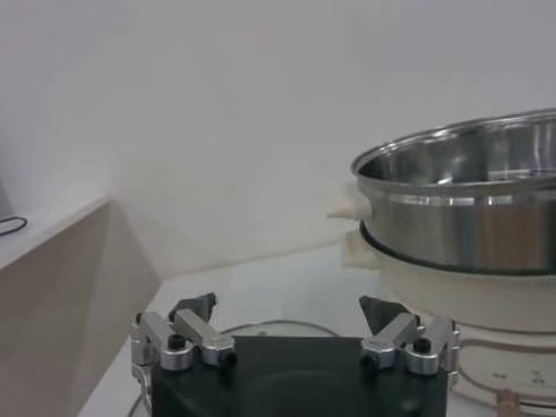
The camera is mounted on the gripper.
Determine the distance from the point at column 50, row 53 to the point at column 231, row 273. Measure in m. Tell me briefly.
Just about 0.548 meters.
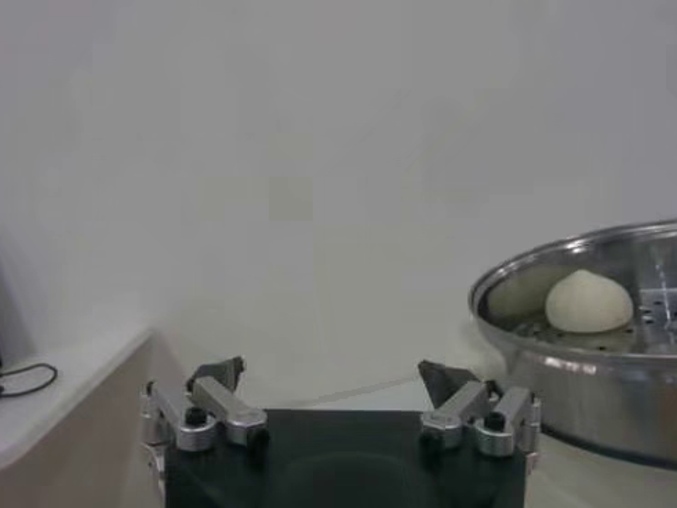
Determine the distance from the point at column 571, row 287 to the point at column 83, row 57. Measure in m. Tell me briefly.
Just about 0.747 meters.
